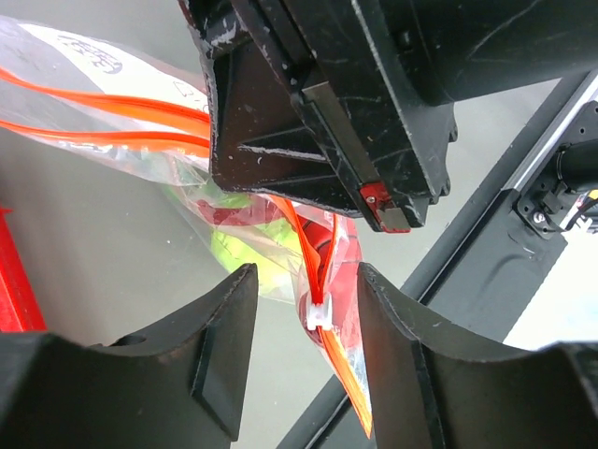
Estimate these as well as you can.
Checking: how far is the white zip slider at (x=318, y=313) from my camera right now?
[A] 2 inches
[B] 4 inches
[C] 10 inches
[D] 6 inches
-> D
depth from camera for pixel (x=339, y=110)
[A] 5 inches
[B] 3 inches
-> B
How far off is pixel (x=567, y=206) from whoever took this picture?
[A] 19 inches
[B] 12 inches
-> A
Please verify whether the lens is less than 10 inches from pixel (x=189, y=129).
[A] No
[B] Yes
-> B
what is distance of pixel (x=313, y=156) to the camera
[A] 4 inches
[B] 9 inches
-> A
